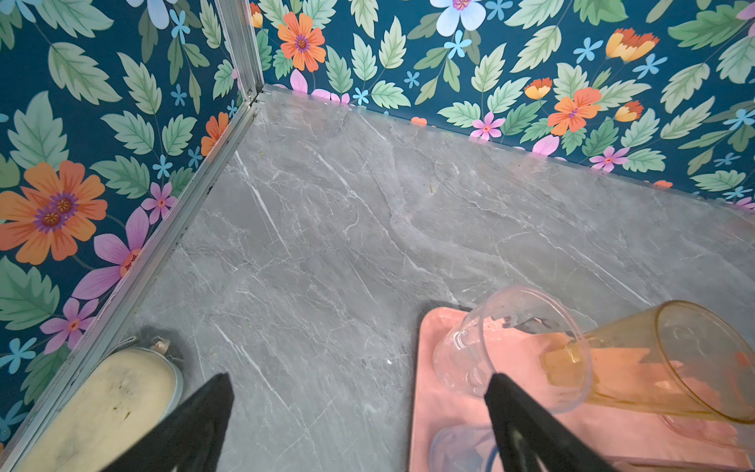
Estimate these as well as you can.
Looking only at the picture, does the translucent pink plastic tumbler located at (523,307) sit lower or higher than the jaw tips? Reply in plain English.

In the picture, the translucent pink plastic tumbler located at (523,307) appears higher than the jaw tips.

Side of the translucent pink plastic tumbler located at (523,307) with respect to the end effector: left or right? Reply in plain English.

The translucent pink plastic tumbler located at (523,307) is positioned to the gripper's right.

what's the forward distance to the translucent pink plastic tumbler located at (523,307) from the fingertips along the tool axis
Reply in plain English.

The forward offset of the translucent pink plastic tumbler located at (523,307) from the gripper's fingertips along the tool axis is 0.119 m.

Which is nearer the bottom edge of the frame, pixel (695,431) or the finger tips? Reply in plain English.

Pixel (695,431) is closer to the bottom edge than the finger tips.

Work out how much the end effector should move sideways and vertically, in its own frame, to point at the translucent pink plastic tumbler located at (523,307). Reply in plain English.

To center the translucent pink plastic tumbler located at (523,307) on the tool axis, the gripper moves 0.139 m right and 0.068 m down.

